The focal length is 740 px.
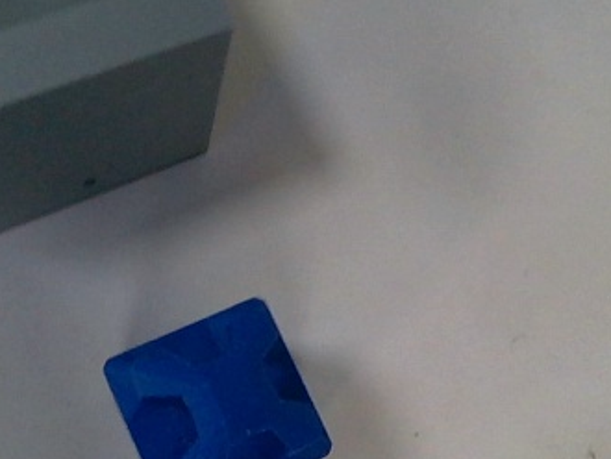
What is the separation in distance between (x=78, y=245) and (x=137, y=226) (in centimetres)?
2.2

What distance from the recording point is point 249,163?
28.1 centimetres

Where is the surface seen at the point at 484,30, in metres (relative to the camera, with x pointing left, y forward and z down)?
(-0.076, 0.332, -0.085)

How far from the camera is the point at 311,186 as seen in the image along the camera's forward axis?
0.930ft

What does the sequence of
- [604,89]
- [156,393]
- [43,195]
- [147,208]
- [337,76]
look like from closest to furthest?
[156,393] → [43,195] → [147,208] → [337,76] → [604,89]

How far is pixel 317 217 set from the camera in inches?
10.99

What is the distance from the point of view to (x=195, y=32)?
0.20 metres

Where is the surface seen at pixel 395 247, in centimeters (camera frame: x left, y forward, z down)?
(-3.4, 28.2, 0.7)

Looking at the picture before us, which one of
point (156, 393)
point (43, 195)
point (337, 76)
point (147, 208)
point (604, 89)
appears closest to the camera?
point (156, 393)

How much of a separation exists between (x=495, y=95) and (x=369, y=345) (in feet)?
0.41

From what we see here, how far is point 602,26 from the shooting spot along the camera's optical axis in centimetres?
34.9

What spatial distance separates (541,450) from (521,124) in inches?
5.29

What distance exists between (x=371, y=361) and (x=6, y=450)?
0.13 m

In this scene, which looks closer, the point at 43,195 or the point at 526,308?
the point at 43,195

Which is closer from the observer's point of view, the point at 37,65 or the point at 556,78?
the point at 37,65

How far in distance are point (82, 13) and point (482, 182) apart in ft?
0.57

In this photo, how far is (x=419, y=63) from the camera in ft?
1.04

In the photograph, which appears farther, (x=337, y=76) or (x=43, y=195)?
(x=337, y=76)

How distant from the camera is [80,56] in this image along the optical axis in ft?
0.61

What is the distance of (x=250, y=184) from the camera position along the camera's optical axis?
27.8 cm

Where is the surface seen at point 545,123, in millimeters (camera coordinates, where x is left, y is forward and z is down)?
(-101, 322, -44)

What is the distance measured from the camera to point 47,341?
0.24 metres
